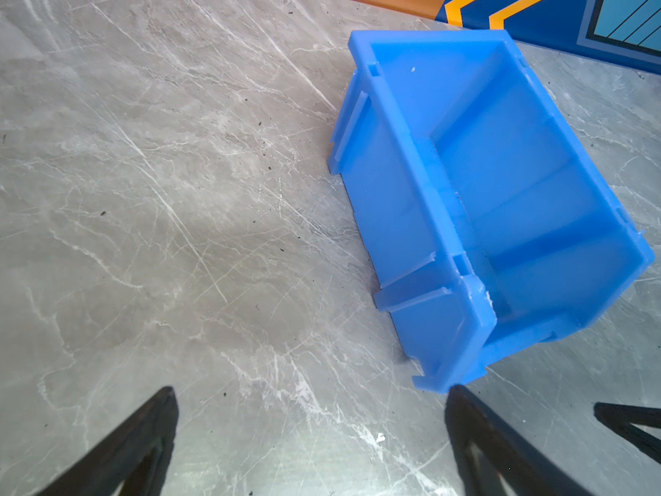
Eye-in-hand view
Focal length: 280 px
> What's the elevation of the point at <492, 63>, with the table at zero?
It's 98 millimeters up.
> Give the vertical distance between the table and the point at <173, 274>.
It's 0 millimeters up.
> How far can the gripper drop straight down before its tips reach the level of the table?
The drop is 135 millimeters.
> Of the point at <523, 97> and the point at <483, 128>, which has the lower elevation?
It's the point at <483, 128>.
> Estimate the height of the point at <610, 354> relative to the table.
Its height is 0 millimeters.
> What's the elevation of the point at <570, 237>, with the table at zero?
It's 80 millimeters up.
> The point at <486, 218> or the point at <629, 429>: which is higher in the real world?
It's the point at <629, 429>.
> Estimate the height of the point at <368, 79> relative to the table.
It's 110 millimeters up.
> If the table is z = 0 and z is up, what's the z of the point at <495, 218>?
Its height is 30 millimeters.
